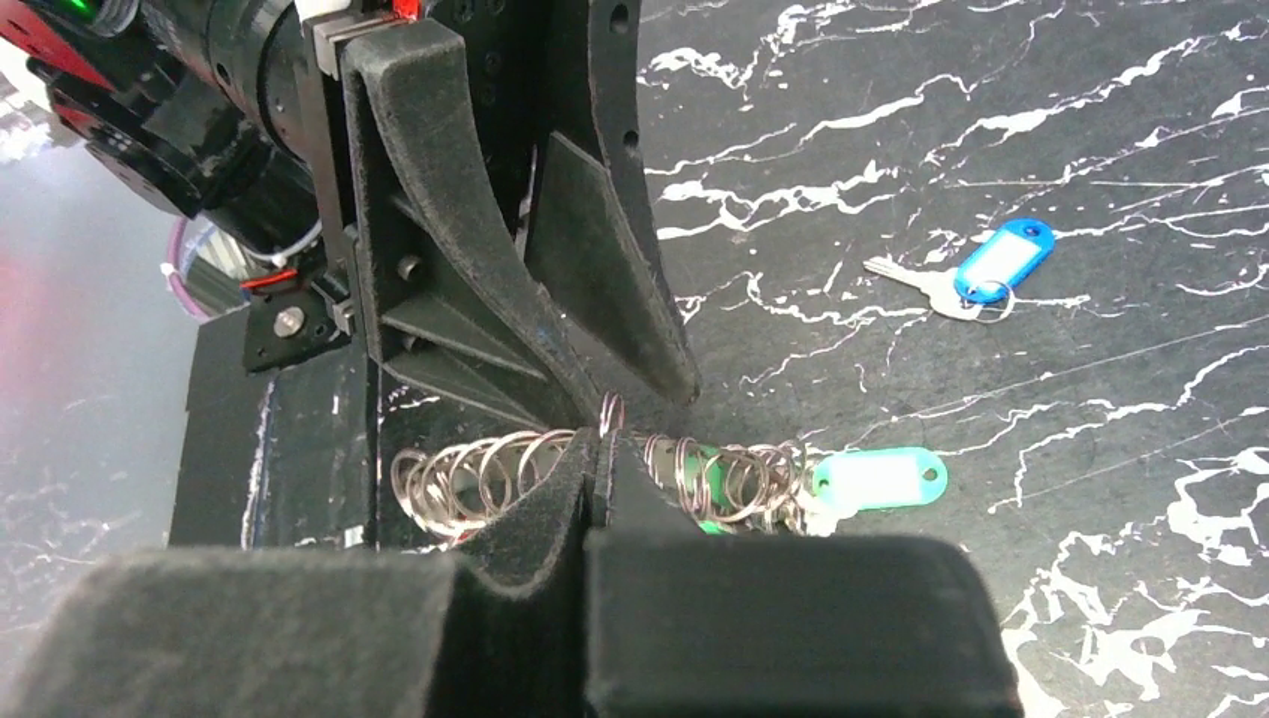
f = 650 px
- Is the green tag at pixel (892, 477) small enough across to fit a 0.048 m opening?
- Yes
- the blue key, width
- 0.022 m
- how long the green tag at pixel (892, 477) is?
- 0.050 m
